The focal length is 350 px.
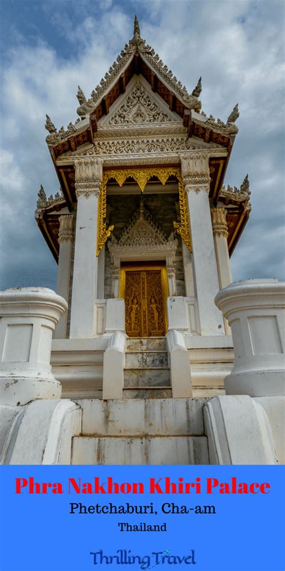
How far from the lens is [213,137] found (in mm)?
6902

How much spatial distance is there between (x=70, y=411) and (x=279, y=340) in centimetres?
169

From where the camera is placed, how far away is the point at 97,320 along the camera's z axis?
18.8 ft

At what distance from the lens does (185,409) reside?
258 centimetres

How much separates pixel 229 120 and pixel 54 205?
15.4ft

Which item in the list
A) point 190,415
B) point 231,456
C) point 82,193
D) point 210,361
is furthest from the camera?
point 82,193

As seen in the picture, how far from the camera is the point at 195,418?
255 cm

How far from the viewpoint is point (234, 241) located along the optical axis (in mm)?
10578

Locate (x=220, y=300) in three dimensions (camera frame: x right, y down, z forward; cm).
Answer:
(69, 14, 312)

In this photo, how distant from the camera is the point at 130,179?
8781mm

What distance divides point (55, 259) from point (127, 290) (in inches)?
153

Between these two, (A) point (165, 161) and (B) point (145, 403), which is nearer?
(B) point (145, 403)

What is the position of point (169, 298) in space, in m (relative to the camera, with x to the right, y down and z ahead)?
(0.42, 0.20, 5.55)

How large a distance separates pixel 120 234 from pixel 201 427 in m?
7.02

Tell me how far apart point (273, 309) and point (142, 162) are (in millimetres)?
4990

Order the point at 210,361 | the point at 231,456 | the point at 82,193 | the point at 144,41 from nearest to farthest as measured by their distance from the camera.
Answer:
the point at 231,456, the point at 210,361, the point at 82,193, the point at 144,41

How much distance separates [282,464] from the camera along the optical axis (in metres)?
2.13

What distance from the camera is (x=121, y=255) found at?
8.81m

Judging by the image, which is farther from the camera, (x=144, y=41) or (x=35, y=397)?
(x=144, y=41)

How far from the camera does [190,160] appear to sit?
6.91m

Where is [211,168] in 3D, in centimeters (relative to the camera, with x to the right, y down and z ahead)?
(145, -243, 735)

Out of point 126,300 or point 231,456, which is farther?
point 126,300

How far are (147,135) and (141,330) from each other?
429 centimetres
